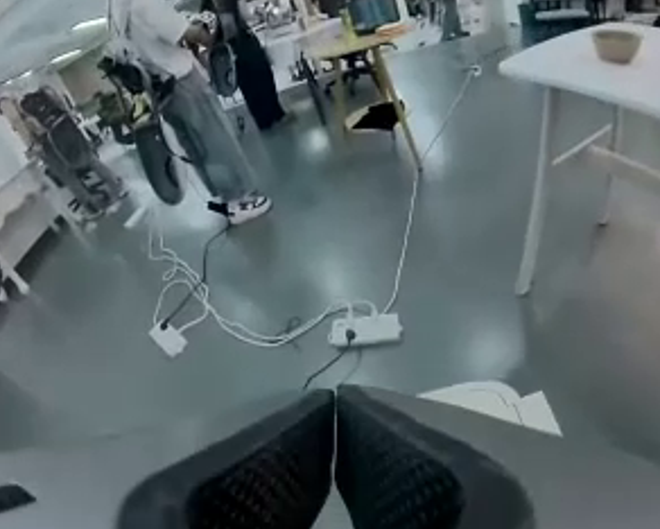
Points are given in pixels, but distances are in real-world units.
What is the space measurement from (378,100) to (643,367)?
2.666 m

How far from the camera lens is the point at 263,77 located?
2.745 m

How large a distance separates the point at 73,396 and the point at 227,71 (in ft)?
8.128

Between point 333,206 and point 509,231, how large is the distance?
880 mm

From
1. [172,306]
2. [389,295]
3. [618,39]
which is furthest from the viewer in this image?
[172,306]

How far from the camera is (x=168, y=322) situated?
1509 mm

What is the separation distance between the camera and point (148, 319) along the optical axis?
1.562m

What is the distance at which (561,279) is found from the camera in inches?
41.06

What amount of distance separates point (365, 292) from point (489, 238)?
1.763 ft

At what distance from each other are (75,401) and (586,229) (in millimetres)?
2260

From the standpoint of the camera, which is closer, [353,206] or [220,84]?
[353,206]

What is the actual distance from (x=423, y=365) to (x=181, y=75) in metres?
1.568

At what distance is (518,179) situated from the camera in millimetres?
1451

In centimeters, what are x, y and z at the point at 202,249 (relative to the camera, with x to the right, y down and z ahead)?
(-71.6, -7.3, 185.8)

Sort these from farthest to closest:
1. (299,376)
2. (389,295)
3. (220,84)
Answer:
1. (220,84)
2. (389,295)
3. (299,376)

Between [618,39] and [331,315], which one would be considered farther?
[331,315]

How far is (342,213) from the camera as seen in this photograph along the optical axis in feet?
5.557

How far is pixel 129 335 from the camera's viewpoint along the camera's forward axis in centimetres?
152.1

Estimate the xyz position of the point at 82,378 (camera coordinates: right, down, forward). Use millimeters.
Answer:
(-1150, 564, 1399)

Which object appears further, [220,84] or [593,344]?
[220,84]

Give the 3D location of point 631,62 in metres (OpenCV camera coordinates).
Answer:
(0.613, -0.387, 0.474)

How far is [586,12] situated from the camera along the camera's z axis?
1857 mm

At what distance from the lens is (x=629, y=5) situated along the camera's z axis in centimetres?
222.5
